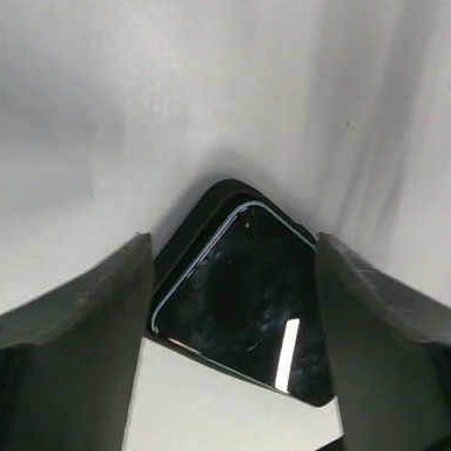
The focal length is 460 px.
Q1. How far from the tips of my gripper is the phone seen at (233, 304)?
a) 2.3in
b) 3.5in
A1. a) 2.3in

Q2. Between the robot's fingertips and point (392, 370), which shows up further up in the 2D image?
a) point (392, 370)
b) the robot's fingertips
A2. b) the robot's fingertips

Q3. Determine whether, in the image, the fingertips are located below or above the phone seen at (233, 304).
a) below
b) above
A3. b) above

